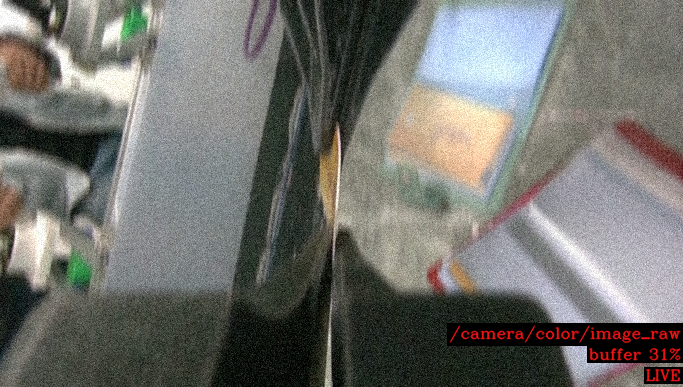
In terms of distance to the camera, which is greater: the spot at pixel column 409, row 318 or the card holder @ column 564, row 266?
The card holder @ column 564, row 266
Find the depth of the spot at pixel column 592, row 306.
188 millimeters
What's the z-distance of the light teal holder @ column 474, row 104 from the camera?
253 millimeters
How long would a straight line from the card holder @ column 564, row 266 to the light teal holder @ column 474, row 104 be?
123 millimeters
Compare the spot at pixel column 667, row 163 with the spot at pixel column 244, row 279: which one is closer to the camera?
The spot at pixel column 667, row 163
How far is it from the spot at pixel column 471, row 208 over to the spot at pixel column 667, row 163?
108 millimeters
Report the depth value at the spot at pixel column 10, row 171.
850 millimeters
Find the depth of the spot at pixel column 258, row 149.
408 millimeters
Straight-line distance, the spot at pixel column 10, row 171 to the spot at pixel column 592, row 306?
1172 millimeters
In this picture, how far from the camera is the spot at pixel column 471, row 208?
249 millimeters
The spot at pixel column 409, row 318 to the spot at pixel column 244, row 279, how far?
386 millimeters
